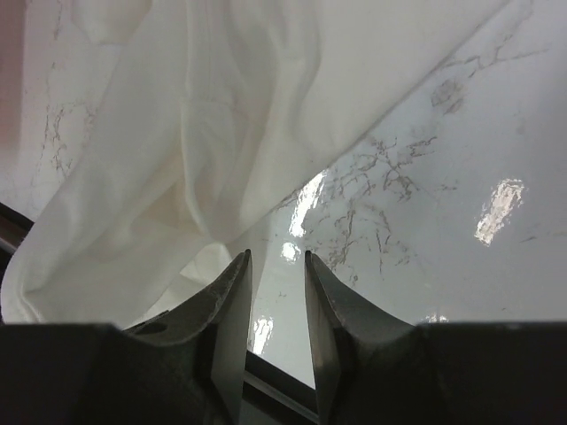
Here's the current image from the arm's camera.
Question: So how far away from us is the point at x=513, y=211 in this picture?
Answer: 141 mm

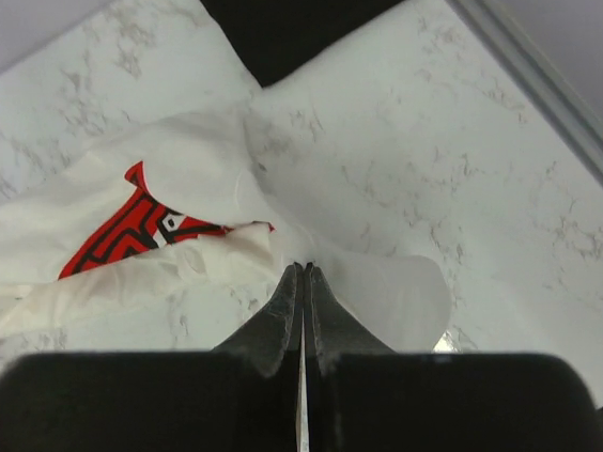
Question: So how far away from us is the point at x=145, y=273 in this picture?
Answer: 465 mm

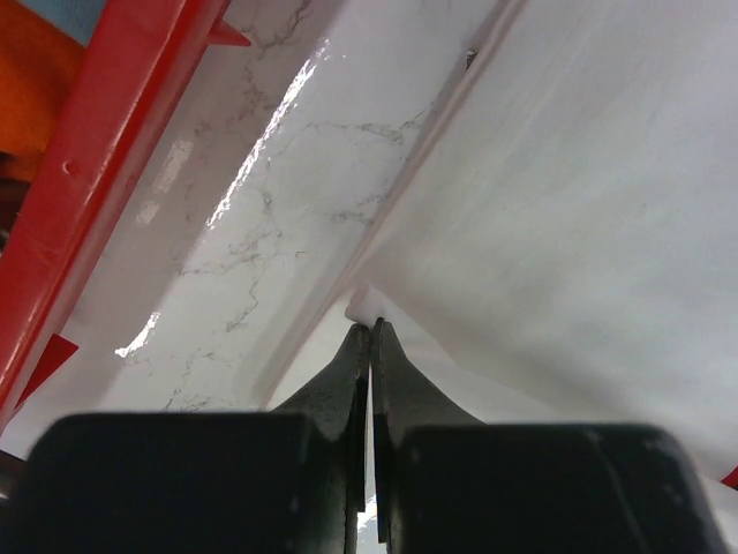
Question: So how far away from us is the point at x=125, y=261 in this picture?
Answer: 186 mm

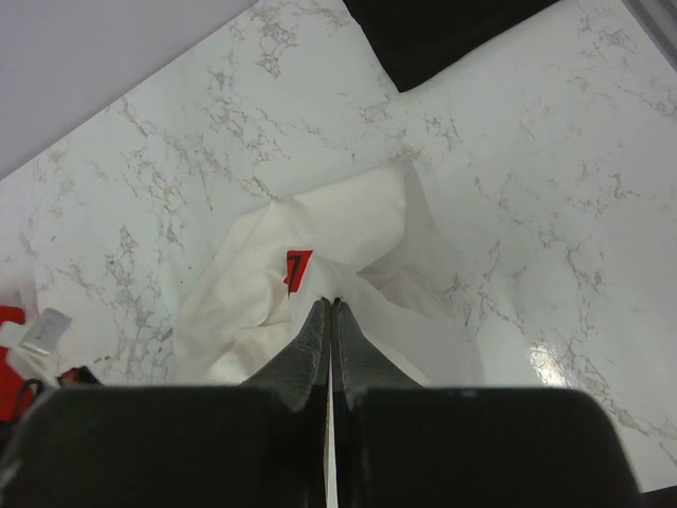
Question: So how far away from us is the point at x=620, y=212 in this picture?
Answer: 378 mm

